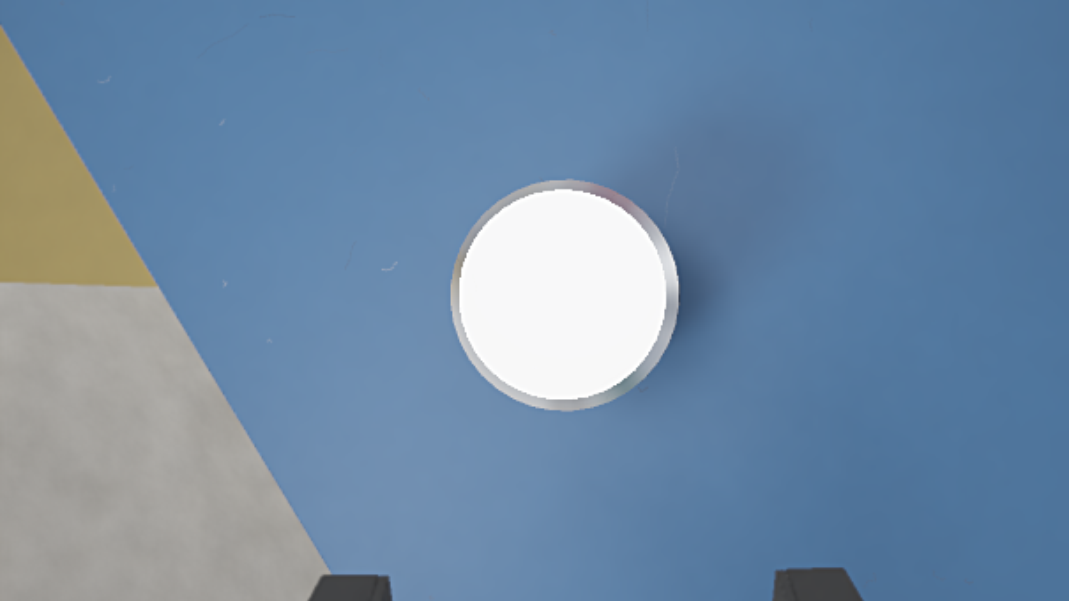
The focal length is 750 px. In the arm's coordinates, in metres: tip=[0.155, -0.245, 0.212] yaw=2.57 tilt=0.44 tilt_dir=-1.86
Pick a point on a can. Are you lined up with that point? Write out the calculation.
Can: pixel (564, 296)
Going straight down, the gripper lands at: (640, 408)
Error right in the picture ≈ -0.018 m
Error up in the picture ≈ 0.050 m
Picture right, in the arm's axes = (cos(yaw), sin(yaw)) = (cos(2.57), sin(2.57)) = (-0.841, 0.541)
Picture up, in the arm's axes = (-sin(yaw), cos(yaw)) = (-0.541, -0.841)
Move = error right × picture right + error up × picture up = -0.018 × (-0.841, 0.541) + 0.050 × (-0.541, -0.841) = (-0.012, -0.052) m
Target = tip + move = (0.155, -0.245) + (-0.012, -0.052) = (0.143, -0.297) m
Length of the move = √((-0.012)² + (-0.052)²) = 0.053 m
Lined up (within 0.02 m)? 0.053 ≥ 0.02, so no
